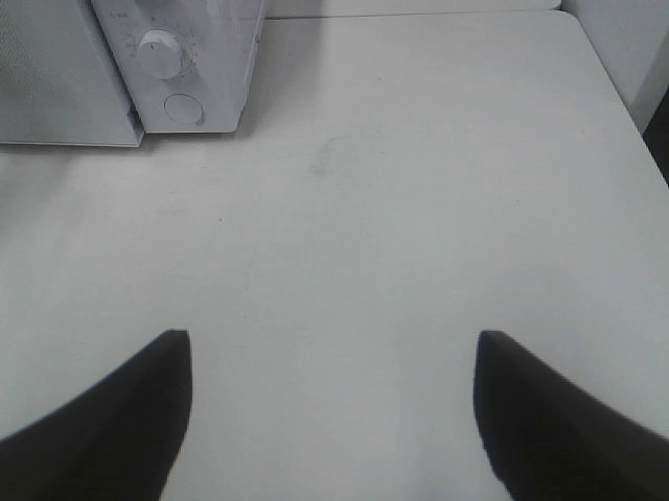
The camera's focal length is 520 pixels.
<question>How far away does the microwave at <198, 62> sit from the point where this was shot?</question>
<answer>45.6 centimeters.</answer>
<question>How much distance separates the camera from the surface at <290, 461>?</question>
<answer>33.3 centimeters.</answer>
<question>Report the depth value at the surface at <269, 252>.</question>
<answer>43.9 centimeters.</answer>
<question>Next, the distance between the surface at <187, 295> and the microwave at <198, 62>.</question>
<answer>20.3 centimeters.</answer>
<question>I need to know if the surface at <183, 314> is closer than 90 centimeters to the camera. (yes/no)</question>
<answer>Yes.</answer>
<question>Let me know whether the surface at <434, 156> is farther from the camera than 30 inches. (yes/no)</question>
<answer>No.</answer>
